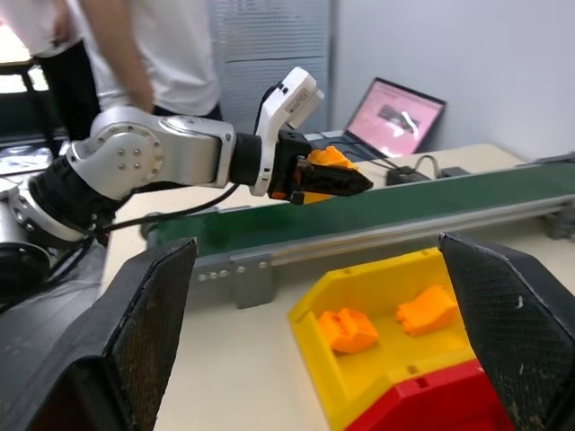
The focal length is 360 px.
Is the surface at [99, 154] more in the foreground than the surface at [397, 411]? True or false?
False.
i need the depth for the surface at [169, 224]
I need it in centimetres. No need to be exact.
Roughly 39 cm from the viewpoint.
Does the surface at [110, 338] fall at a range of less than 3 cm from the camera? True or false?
False.
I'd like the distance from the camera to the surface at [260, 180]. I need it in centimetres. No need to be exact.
I'd estimate 32 cm.
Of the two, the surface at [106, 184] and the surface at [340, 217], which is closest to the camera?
The surface at [106, 184].
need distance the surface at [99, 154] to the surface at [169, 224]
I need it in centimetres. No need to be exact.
My estimate is 13 cm.
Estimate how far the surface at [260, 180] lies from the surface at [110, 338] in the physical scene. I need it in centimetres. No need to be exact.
Around 26 cm, point to point.
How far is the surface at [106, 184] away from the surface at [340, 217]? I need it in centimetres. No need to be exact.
They're about 25 cm apart.
